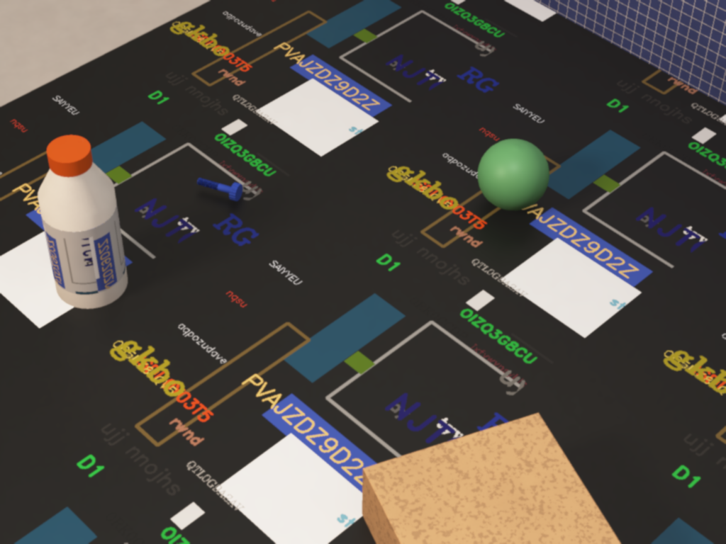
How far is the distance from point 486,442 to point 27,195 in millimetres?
455

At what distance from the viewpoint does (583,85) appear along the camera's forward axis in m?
1.25

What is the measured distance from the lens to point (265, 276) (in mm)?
1080

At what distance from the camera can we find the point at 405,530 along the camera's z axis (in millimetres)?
857

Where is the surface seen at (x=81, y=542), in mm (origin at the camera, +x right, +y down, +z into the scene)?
(-181, 173, 908)

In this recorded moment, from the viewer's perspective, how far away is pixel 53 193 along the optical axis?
987mm

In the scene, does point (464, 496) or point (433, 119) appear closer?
point (464, 496)

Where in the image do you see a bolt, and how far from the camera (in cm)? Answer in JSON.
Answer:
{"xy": [231, 190], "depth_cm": 113.1}

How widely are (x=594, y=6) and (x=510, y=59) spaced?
0.308 ft

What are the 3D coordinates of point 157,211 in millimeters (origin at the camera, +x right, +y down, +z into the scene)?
(-164, -48, 1130)

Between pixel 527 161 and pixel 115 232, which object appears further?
pixel 527 161

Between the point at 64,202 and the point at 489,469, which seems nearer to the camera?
the point at 489,469

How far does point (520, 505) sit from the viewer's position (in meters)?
0.87

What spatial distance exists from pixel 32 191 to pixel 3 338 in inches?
6.32

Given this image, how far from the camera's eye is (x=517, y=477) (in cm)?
88.6

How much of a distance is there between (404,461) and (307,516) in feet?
0.26

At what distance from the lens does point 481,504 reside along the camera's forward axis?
2.859ft

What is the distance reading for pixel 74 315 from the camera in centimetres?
104.9
